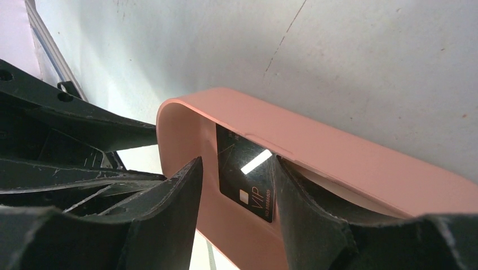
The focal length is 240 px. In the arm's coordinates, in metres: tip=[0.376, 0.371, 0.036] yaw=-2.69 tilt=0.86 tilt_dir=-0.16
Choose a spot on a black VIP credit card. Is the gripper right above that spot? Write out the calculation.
Black VIP credit card: pixel (244, 158)
Spot straight below the gripper: (254, 153)
Error right in the image ~ -0.008 m
Error up in the image ~ -0.007 m
Image right, in the arm's axes = (cos(yaw), sin(yaw)) = (cos(-2.69), sin(-2.69)) = (-0.900, -0.436)
Image up, in the arm's axes = (-sin(yaw), cos(yaw)) = (0.436, -0.900)
Move = error right * image right + error up * image up = -0.008 * (-0.900, -0.436) + (-0.007) * (0.436, -0.900) = (0.004, 0.010) m
Target = tip + move = (0.376, 0.371) + (0.004, 0.010) = (0.380, 0.381) m
Distance to move = sqrt(0.004**2 + 0.010**2) = 0.011 m
Lined up (within 0.02 m)? 0.011 < 0.02, so yes
